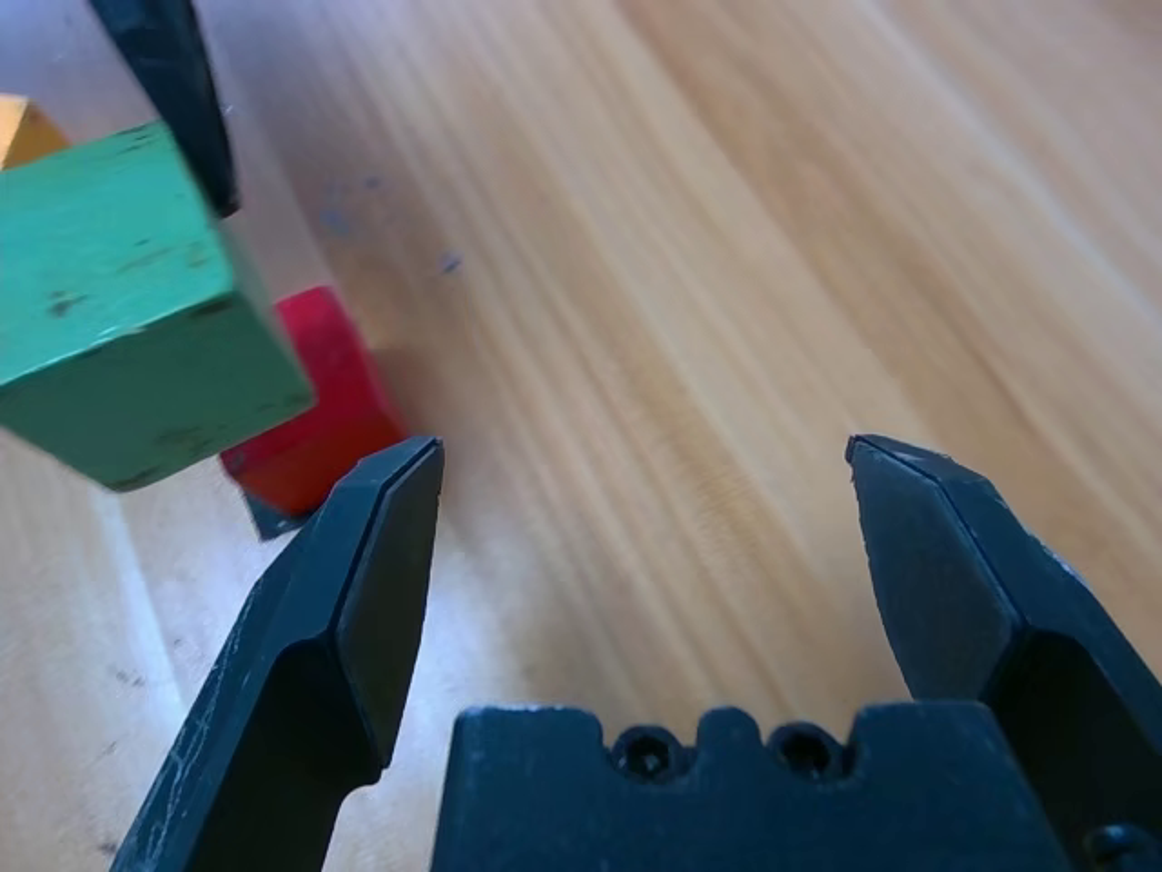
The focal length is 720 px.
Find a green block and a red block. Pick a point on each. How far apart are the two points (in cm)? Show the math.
Green block: pixel (147, 358), depth ≈ 10.7 cm
Red block: pixel (293, 464), depth ≈ 17.2 cm
Offset across the image ≈ 1.9 cm
Depth offset = 17.2 − 10.7 = 6.5 cm
Distance = √(offset across the image² + depth offset²) = √(1.9² + 6.5²) = 6.8 cm
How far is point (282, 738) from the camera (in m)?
0.073
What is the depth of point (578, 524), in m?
0.199
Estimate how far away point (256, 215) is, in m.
0.233
